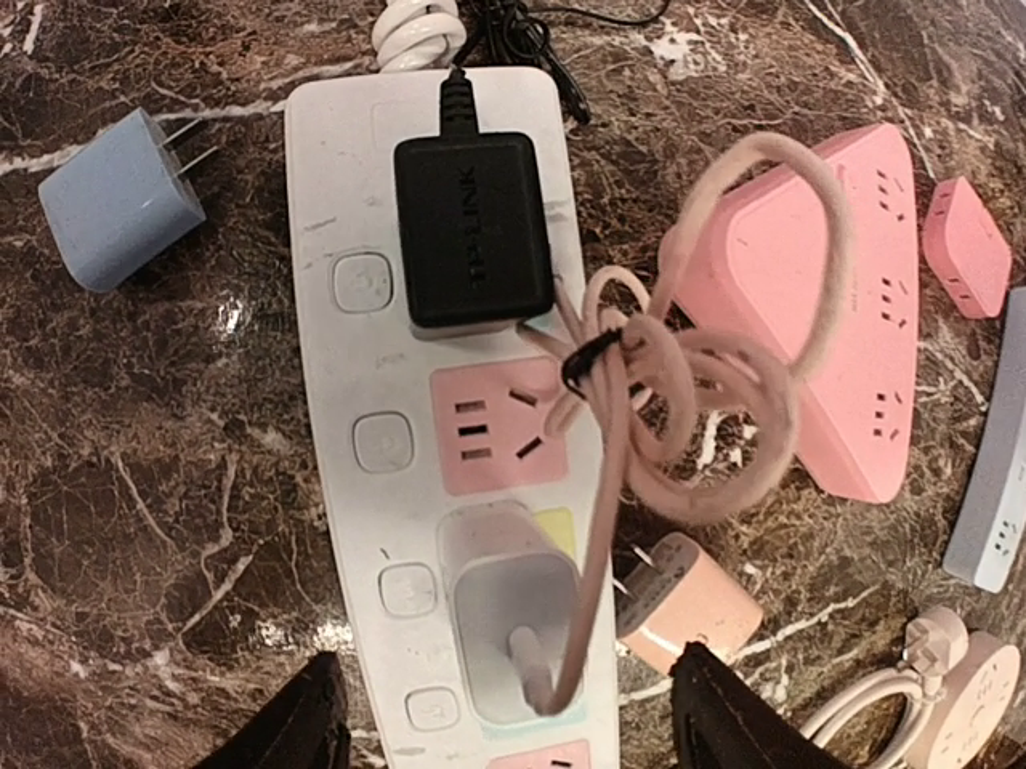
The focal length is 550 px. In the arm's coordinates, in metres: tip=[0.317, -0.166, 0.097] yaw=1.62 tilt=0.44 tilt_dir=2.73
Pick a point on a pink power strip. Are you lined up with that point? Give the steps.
Pink power strip: at (754, 276)
Spot straight below the gripper: (504, 658)
Offset right in the image ≈ 0.076 m
Offset up in the image ≈ 0.081 m
Image right, in the arm's axes = (cos(yaw), sin(yaw)) = (cos(1.62), sin(1.62)) = (-0.049, 0.999)
Image up, in the arm's axes = (-sin(yaw), cos(yaw)) = (-0.999, -0.049)
Move = offset right · image right + offset up · image up = 0.076 · (-0.049, 0.999) + 0.081 · (-0.999, -0.049) = (-0.085, 0.072) m
Goal = tip + move = (0.317, -0.166) + (-0.085, 0.072) = (0.232, -0.094) m
Distance to move = √((-0.085)² + 0.072²) = 0.111 m
Lined up (within 0.02 m)? 0.111 ≥ 0.02, so no
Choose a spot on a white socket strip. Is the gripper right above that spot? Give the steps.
White socket strip: at (369, 369)
Spot straight below the gripper: (504, 658)
Offset right in the image ≈ -0.024 m
Offset up in the image ≈ 0.058 m
Image right, in the arm's axes = (cos(yaw), sin(yaw)) = (cos(1.62), sin(1.62)) = (-0.049, 0.999)
Image up, in the arm's axes = (-sin(yaw), cos(yaw)) = (-0.999, -0.049)
Move = offset right · image right + offset up · image up = -0.024 · (-0.049, 0.999) + 0.058 · (-0.999, -0.049) = (-0.057, -0.027) m
Goal = tip + move = (0.317, -0.166) + (-0.057, -0.027) = (0.260, -0.193) m
Distance to move = √((-0.057)² + (-0.027)²) = 0.063 m
Lined up (within 0.02 m)? 0.063 ≥ 0.02, so no
